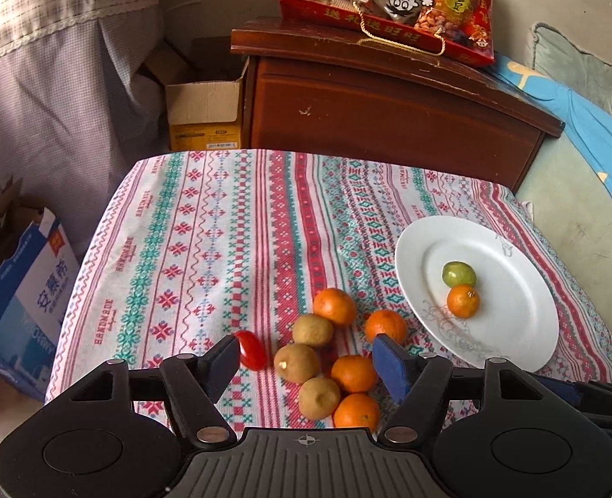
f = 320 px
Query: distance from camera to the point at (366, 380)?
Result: Maybe 192 mm.
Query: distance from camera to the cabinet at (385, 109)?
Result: Maybe 369 mm.
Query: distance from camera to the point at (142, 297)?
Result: Maybe 231 mm.
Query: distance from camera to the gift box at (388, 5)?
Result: Maybe 415 mm.
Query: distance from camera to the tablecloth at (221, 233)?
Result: Maybe 299 mm.
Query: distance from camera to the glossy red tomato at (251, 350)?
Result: Maybe 205 mm.
